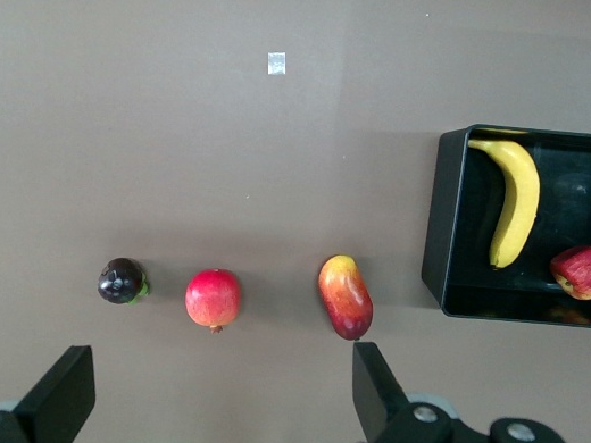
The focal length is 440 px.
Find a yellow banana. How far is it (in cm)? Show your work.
Location: (516, 219)
Edge pixels: (500, 140), (520, 251)
Apparent size = √((520 - 500)² + (251 - 140)²) = 113 px
True size ≈ 15.6 cm
Depth = focal length · true size / apparent size = 440 · 15.6 / 113 = 60.7 cm
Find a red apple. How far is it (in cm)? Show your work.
Location: (582, 268)
Edge pixels: (581, 245), (581, 299)
Apparent size = 299 - 245 = 54 px
True size ≈ 7.2 cm
Depth = focal length · true size / apparent size = 440 · 7.2 / 54 = 58.7 cm
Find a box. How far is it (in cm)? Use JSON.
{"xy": [574, 163], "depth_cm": 62.3}
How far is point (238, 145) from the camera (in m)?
0.624
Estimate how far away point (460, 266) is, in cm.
64.2
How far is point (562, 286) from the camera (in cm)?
61.4
